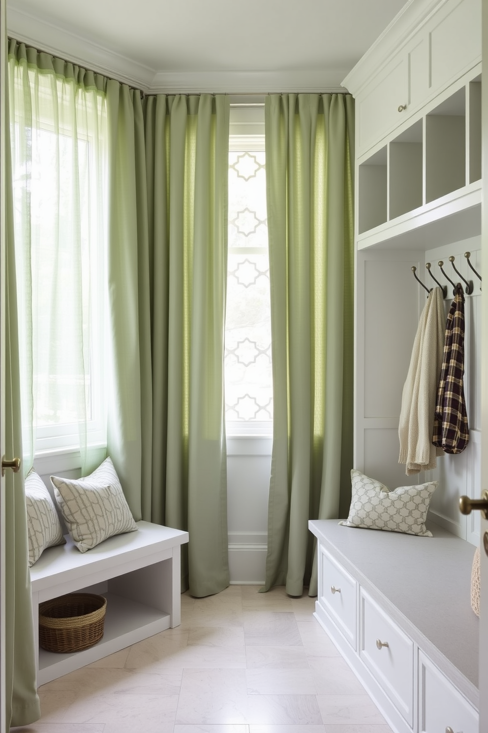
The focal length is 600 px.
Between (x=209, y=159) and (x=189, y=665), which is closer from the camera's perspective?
(x=189, y=665)

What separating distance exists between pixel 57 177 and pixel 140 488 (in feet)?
5.31

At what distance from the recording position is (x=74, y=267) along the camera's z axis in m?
2.90

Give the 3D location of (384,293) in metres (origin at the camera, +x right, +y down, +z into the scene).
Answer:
(0.72, -0.37, 3.05)

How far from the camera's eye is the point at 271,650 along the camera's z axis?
103 inches

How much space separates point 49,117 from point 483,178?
2.26 metres

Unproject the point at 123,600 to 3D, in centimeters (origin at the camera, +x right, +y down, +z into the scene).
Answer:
(-61, 119, 303)

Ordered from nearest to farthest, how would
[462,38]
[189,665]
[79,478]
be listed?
[462,38], [189,665], [79,478]

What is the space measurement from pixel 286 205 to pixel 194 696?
2.39 m

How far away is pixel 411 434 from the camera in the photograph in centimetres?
273

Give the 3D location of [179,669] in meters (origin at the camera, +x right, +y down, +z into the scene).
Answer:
(-0.26, 1.25, 2.46)

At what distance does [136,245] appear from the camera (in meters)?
3.13

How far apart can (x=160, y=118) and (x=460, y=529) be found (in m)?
2.58

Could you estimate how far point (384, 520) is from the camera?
2766mm

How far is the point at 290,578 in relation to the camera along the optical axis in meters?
3.21

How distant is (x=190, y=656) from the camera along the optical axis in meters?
2.57

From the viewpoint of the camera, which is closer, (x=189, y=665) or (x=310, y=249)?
(x=189, y=665)

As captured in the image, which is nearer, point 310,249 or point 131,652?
point 131,652

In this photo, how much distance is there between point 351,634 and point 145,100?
9.45 ft

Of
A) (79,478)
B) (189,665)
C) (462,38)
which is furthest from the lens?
(79,478)

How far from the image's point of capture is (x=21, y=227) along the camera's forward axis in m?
2.62

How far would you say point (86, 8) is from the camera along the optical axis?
8.54 feet

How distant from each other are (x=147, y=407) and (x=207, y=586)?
40.1 inches
